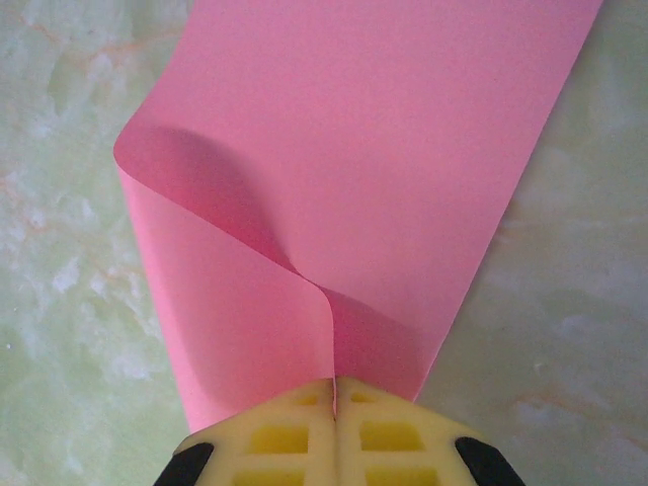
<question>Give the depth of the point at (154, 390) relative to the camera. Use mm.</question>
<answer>117</answer>
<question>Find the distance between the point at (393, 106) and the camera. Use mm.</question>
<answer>90</answer>
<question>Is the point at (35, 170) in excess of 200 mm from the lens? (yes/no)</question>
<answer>no</answer>
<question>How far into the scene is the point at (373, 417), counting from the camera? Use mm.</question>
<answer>71</answer>
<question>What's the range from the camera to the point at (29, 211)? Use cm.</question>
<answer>13.7</answer>
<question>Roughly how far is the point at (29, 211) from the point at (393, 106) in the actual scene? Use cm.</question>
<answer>13.0</answer>
